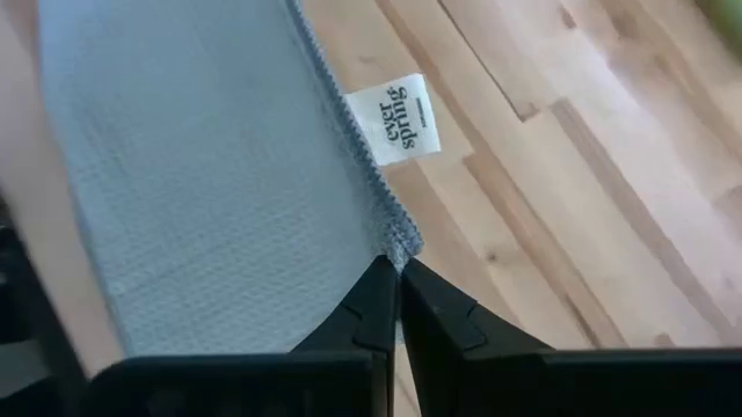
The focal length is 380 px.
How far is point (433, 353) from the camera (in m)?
0.07
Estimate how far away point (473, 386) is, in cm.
5.6
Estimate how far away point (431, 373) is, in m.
0.08
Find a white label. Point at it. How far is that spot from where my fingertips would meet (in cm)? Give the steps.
Where the fingertips would meet: pixel (405, 273), depth ≈ 10.9 cm
White label: pixel (394, 116), depth ≈ 29.0 cm
Forward = object depth - fingertip depth = 29.0 - 10.9 = 18.1 cm
Right of the fingertips ≈ 0.9 cm
Down from the fingertips ≈ -9.0 cm
Total distance = √(forward² + right² + down²) = √(18.1² + 0.9² + (-9.0)²) = 20.2 cm
